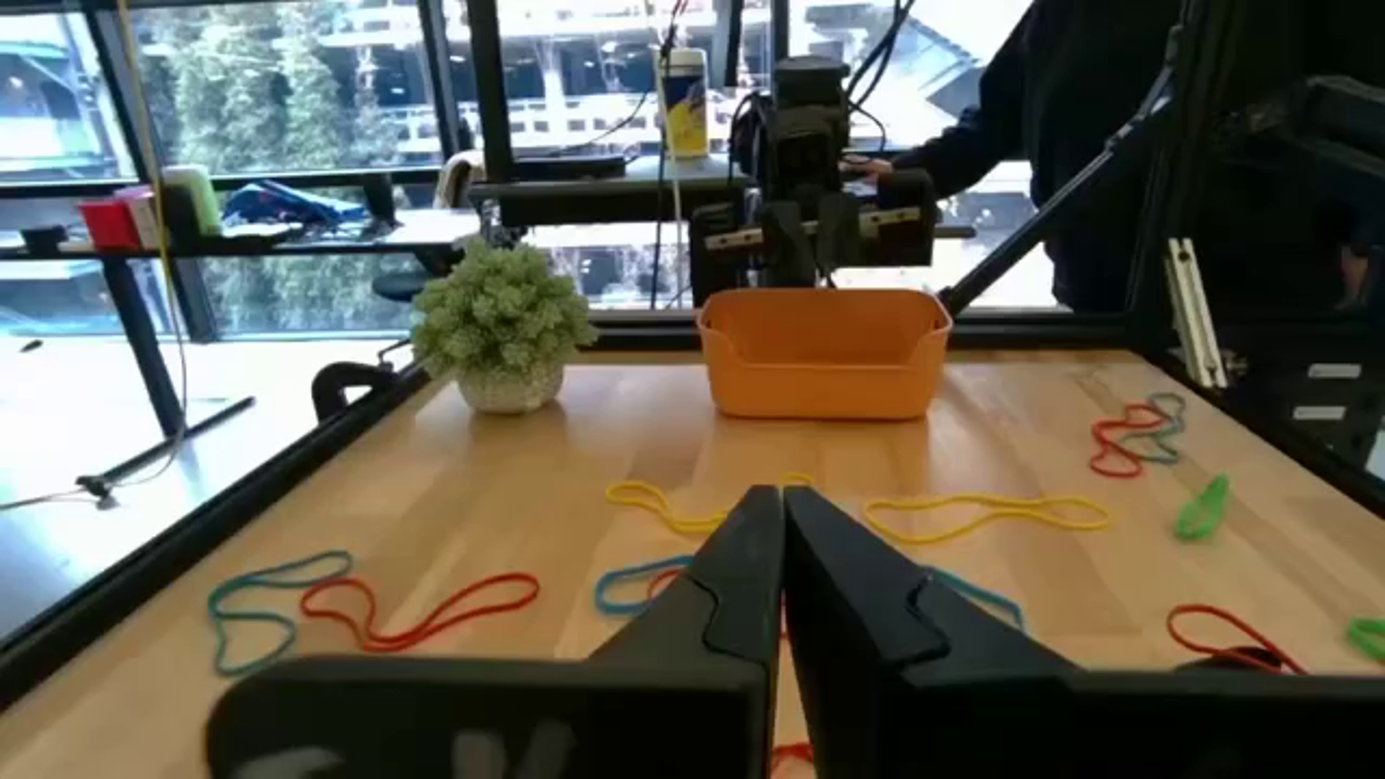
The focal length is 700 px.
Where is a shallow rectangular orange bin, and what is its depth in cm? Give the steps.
Location: (849, 371)
Endpoints: (703, 351), (943, 356)
Apparent size = √((943 - 703)² + (356 - 351)²) = 240 px
Real size ≈ 18.7 cm
Distance from the camera = focal length · real size / apparent size = 700 · 18.7 / 240 = 54.5 cm
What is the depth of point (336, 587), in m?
0.391
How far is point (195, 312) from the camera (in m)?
3.661
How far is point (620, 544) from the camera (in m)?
0.422
